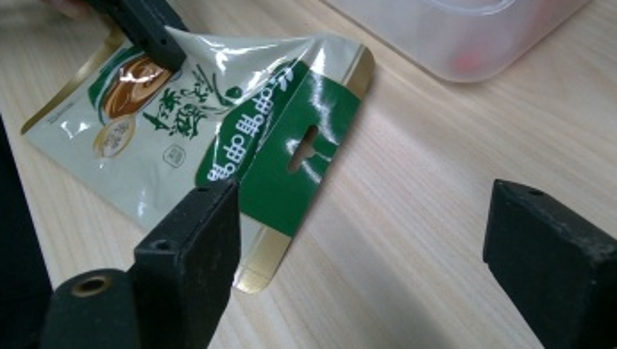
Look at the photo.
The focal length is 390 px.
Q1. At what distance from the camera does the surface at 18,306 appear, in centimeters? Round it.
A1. 23 centimeters

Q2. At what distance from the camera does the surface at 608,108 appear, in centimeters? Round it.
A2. 16 centimeters

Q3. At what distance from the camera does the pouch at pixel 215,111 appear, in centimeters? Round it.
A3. 20 centimeters

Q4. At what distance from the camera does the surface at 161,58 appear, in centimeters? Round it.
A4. 21 centimeters

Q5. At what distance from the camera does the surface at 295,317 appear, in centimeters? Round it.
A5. 15 centimeters

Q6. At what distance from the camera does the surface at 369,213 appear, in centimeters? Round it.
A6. 16 centimeters

